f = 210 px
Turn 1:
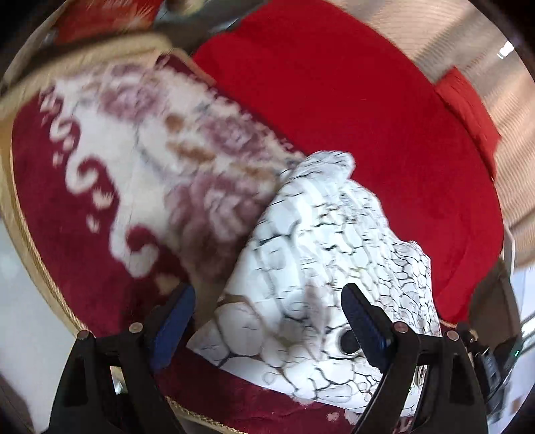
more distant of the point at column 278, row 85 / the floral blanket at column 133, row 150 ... the point at column 278, row 85
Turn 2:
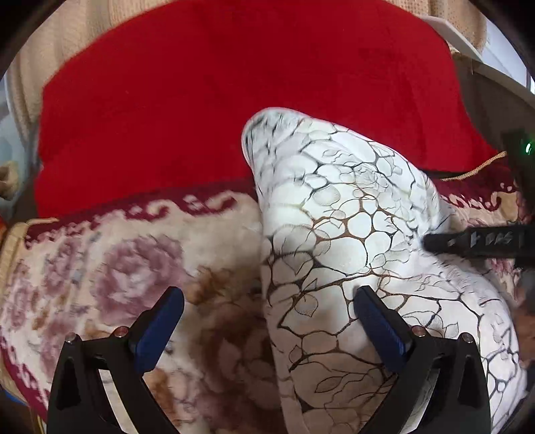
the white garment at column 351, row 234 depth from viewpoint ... 12.1 centimeters
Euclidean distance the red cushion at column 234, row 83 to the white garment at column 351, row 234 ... 35.9 centimeters
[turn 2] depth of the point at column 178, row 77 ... 31.1 centimeters
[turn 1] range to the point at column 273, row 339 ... 11.8 centimeters
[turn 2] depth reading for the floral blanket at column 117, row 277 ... 20.6 centimeters
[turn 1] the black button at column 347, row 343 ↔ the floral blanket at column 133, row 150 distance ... 27.4 centimeters
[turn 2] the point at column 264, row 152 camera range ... 18.5 centimeters
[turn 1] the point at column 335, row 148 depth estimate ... 45.5 centimeters
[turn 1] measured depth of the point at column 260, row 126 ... 35.9 centimeters
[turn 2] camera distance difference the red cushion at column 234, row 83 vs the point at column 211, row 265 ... 9.9 centimeters
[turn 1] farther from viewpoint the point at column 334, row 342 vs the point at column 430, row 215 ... the point at column 430, row 215
